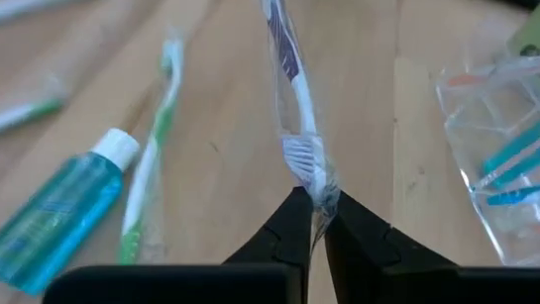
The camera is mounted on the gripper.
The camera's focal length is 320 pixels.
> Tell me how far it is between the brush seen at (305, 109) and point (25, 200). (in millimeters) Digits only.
169
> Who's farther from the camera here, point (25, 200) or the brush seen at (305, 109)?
point (25, 200)
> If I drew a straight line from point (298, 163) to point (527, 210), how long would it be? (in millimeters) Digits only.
230
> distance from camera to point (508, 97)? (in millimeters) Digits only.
314
